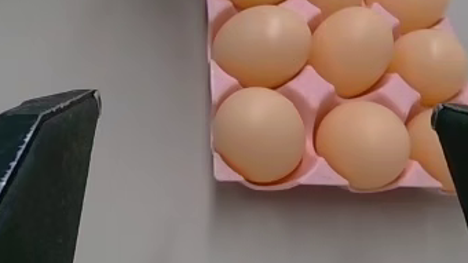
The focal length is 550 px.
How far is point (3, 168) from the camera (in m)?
0.07
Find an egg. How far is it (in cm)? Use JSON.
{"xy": [258, 128], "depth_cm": 22.5}
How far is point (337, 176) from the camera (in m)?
0.23
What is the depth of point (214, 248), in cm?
23.0
